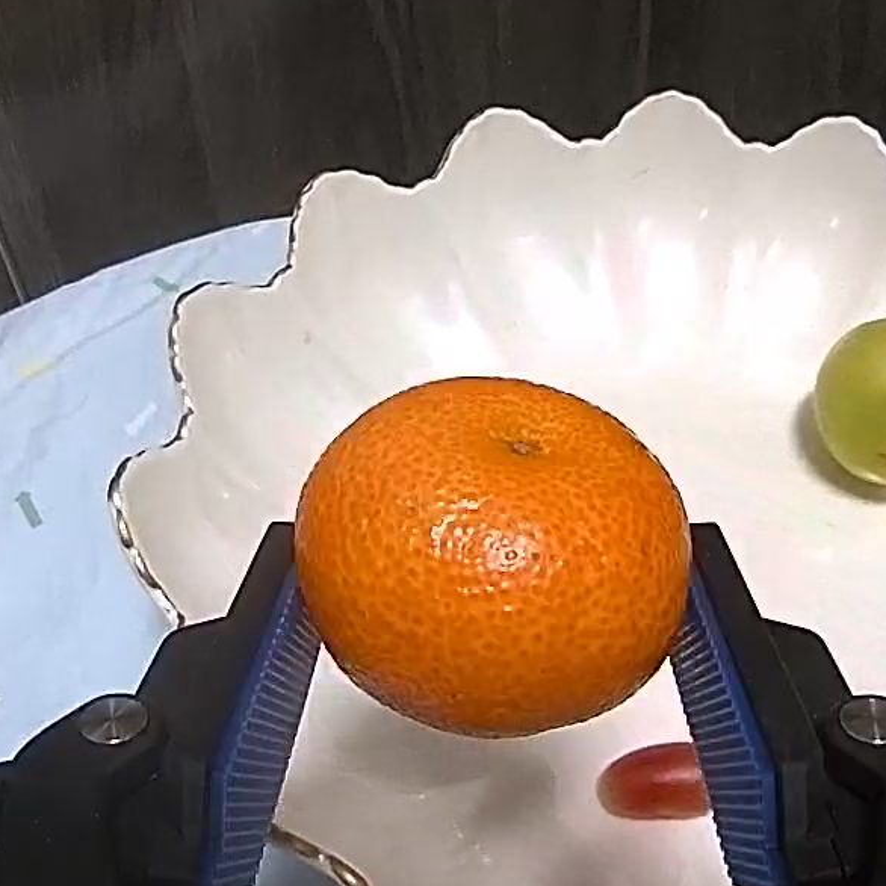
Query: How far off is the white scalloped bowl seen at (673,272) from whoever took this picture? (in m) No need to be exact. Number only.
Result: 0.31
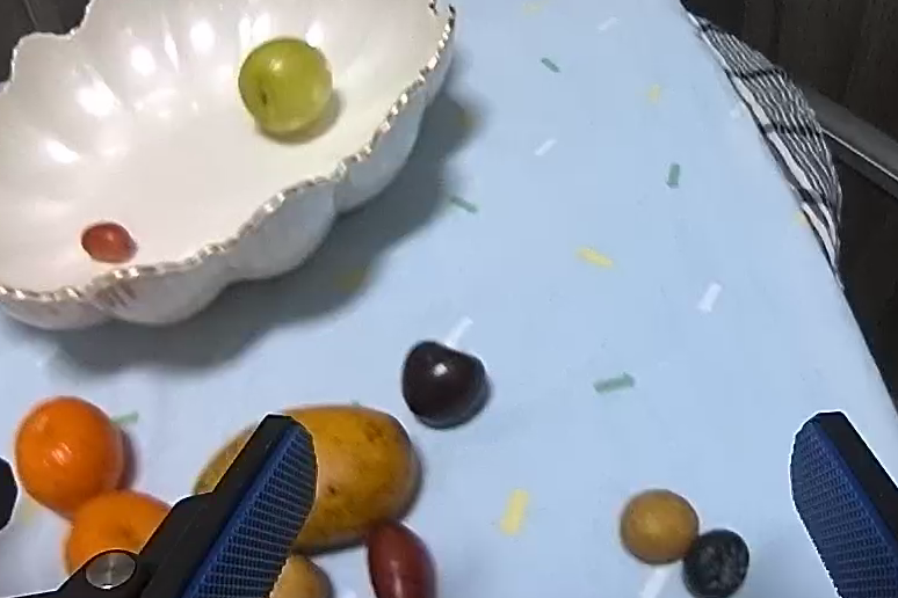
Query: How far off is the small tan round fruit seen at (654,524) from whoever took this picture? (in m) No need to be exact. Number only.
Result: 0.19
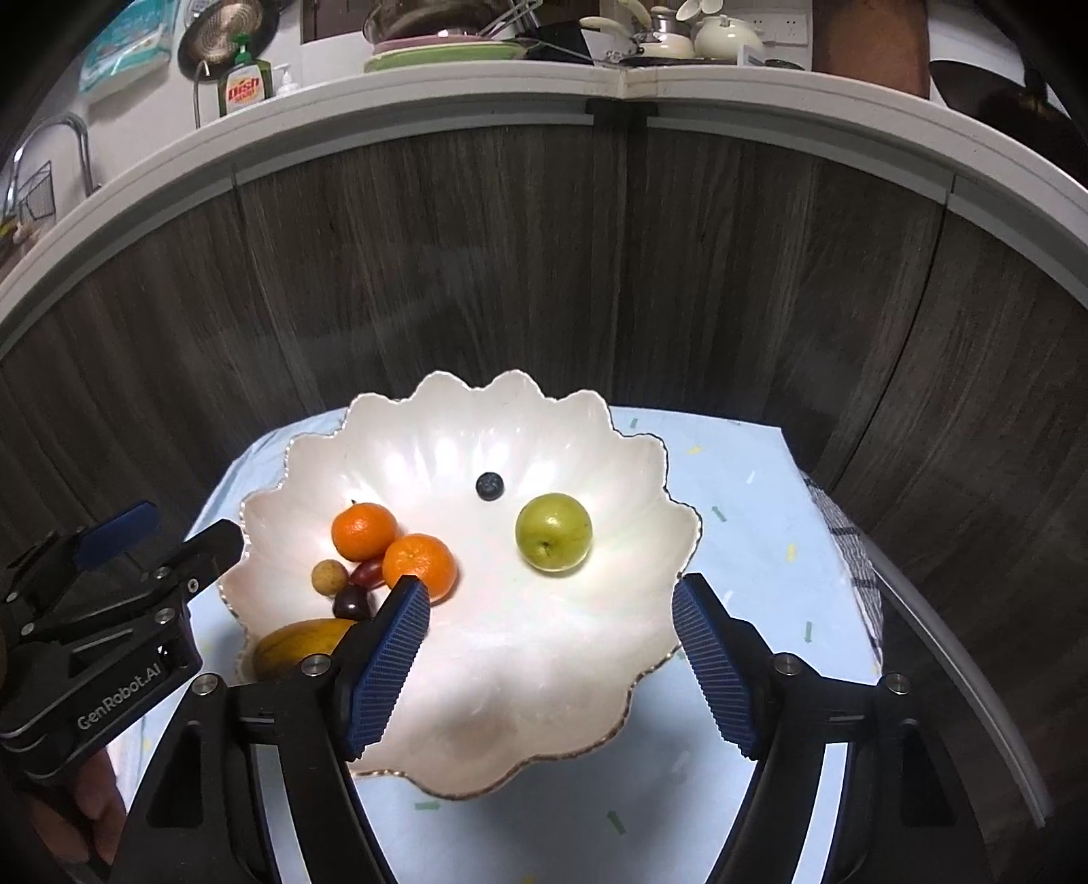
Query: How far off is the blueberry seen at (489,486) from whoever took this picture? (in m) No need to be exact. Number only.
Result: 0.31
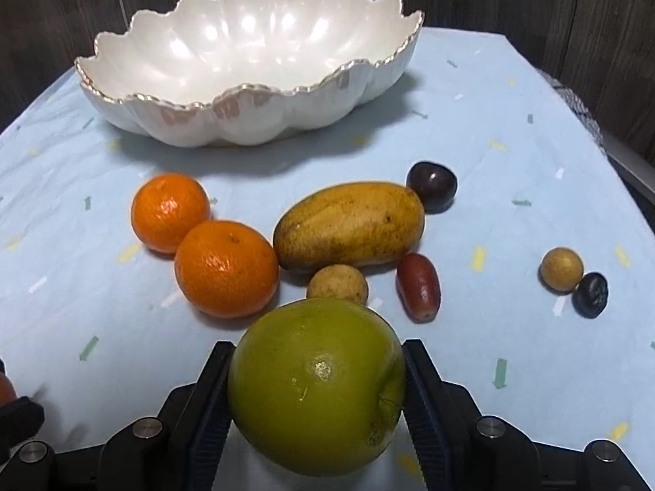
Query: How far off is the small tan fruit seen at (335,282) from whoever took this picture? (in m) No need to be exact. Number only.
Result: 0.17
